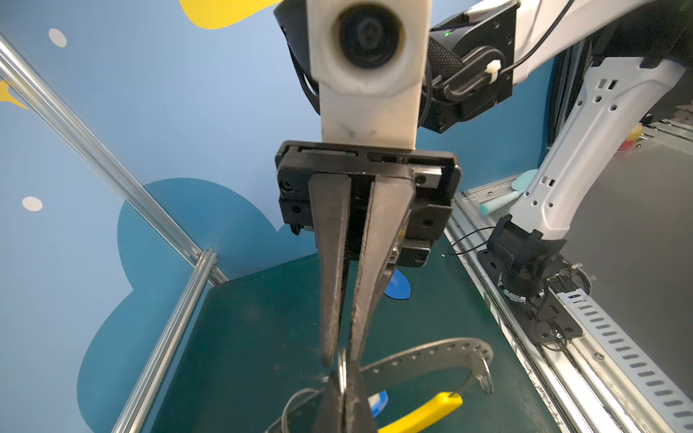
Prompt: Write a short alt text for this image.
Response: Robot gripper above a green work surface in a blue-walled workspace.

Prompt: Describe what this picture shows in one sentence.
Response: A robot arm with a two-fingered gripper reaches over a dark green work surface holding a curved strip with holes and a yellow object, with blue patterned walls behind and a white robot arm part mounted on a metal rail at the right.

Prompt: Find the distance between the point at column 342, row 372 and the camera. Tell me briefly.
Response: Close to 3.5in.

